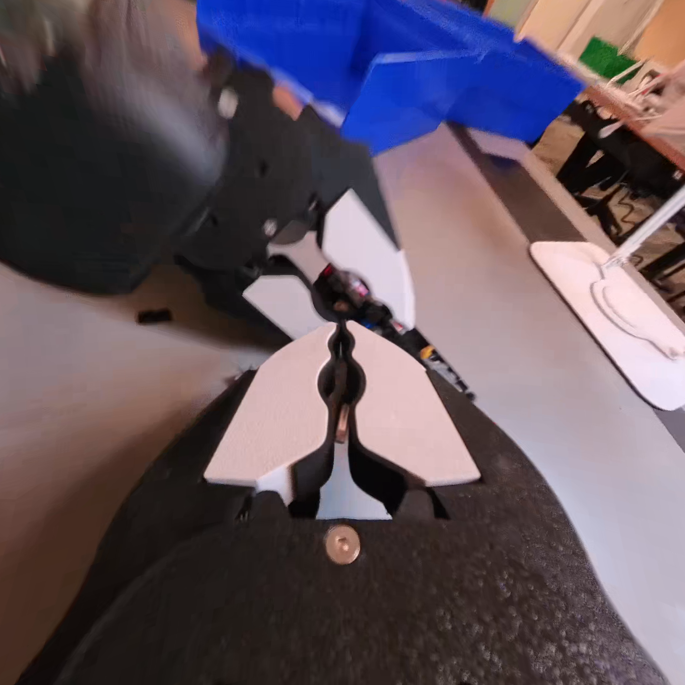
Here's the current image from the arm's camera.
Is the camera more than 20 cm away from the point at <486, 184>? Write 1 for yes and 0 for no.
1

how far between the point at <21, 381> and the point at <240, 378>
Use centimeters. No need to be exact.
14 cm.

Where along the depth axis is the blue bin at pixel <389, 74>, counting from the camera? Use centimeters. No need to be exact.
26 cm.

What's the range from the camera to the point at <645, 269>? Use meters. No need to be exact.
1.47 m.

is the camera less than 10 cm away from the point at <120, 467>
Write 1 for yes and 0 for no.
0

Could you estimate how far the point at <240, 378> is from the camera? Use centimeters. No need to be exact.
9 cm.

